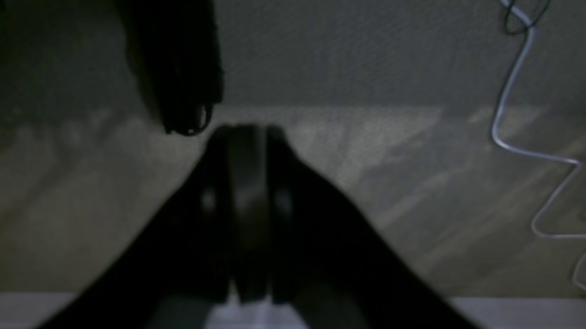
further back: the spot at (564, 319) or the spot at (354, 31):
spot at (564, 319)
front-most of the spot at (549, 145), the spot at (356, 6):
spot at (356, 6)
distance from camera to the spot at (56, 77) (millimeters):
674
the spot at (10, 196) depth (millimeters):
830
the spot at (318, 87) distance to camera (millimeters):
719
range the spot at (356, 6) to the spot at (549, 145) (millimeters):
485
